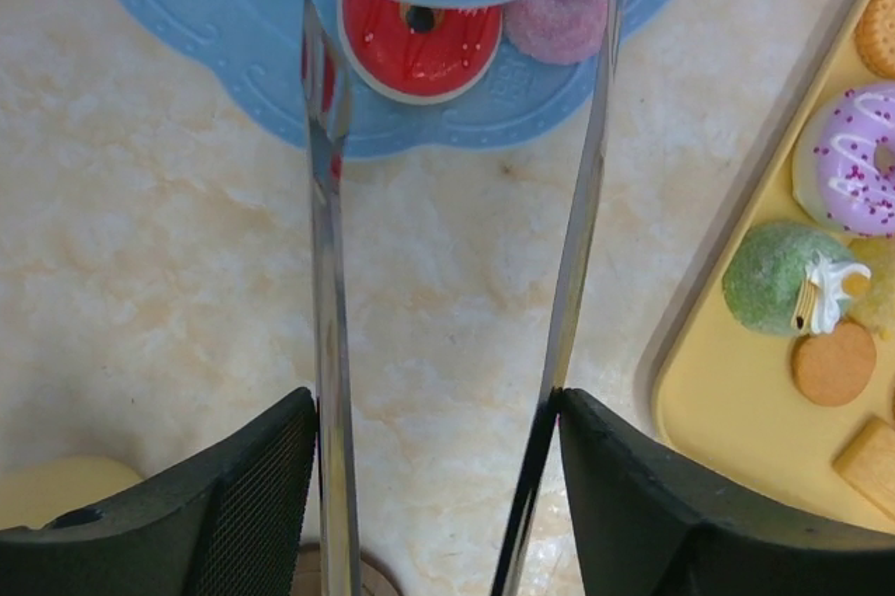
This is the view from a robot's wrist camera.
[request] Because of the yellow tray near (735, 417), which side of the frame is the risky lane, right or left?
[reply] Right.
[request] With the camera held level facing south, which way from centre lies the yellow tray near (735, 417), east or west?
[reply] West.
